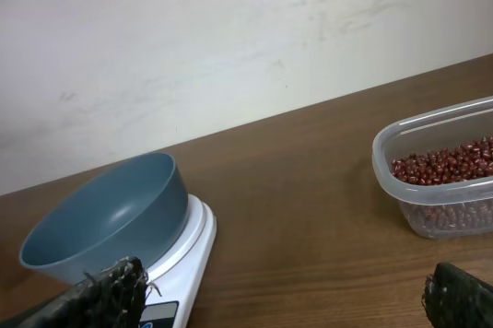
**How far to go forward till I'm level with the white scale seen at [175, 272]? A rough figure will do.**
16 cm

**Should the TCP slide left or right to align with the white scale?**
left

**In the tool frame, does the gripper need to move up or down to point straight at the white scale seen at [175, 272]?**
down

